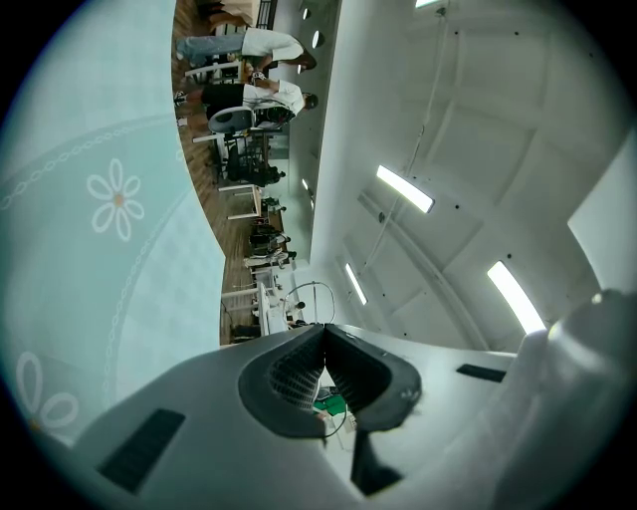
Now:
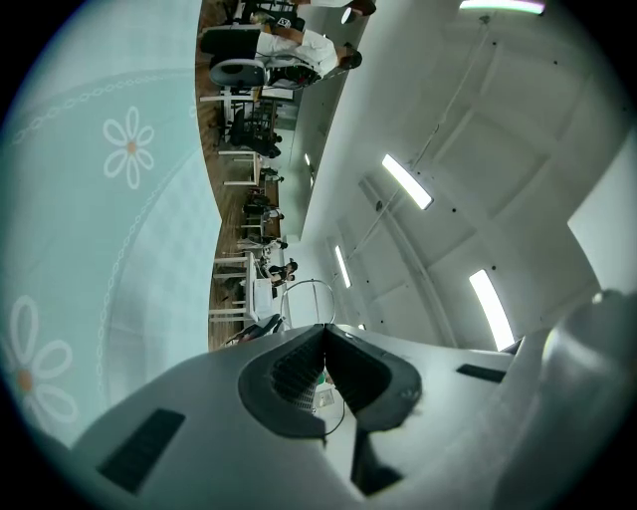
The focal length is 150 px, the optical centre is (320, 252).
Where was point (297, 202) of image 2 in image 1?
[301, 227]
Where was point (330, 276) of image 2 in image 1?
[345, 295]
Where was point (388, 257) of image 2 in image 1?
[400, 267]
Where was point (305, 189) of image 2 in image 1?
[307, 213]
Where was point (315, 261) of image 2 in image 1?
[327, 283]
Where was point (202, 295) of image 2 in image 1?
[211, 335]
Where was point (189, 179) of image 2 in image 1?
[185, 222]
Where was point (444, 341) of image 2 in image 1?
[473, 343]
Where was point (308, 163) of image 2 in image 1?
[306, 188]
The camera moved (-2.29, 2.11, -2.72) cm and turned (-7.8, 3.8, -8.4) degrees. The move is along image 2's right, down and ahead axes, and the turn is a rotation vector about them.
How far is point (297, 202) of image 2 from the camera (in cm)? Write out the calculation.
Same point in image 1: (301, 227)
Lens distortion: small
With the camera's turn undone = (301, 227) rotated by (7.8, -3.8, 8.4) degrees = (296, 202)
Disparity in x = 296 - 297 = -1 px, too small to triangulate
Estimated depth ~ 542.2 cm
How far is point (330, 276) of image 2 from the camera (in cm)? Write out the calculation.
Same point in image 1: (345, 295)
Lens distortion: small
With the camera's turn undone = (345, 295) rotated by (7.8, -3.8, 8.4) degrees = (329, 276)
Disparity in x = 329 - 330 = -1 px, too small to triangulate
Estimated depth ~ 534.7 cm
